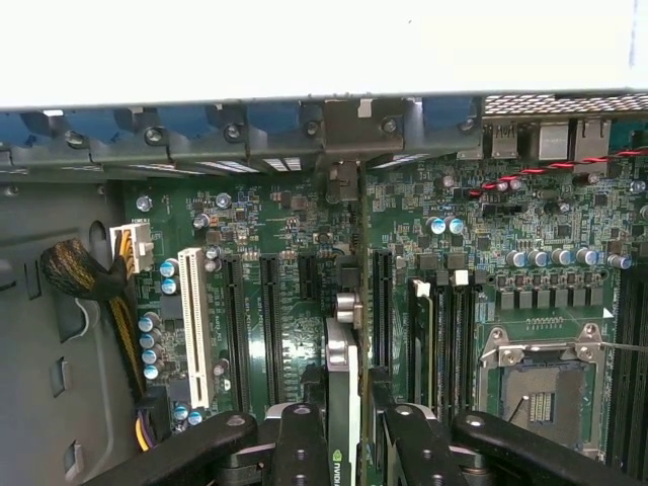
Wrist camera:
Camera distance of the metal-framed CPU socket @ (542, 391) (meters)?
0.235 m.
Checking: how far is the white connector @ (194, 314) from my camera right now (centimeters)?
20.9 cm.
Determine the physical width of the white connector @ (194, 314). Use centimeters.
1.3 cm.
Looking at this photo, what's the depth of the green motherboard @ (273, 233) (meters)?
0.216 m.
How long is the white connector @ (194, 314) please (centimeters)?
8.7 cm.
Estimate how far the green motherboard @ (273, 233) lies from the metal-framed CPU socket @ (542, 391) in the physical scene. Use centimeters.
18.3 cm.
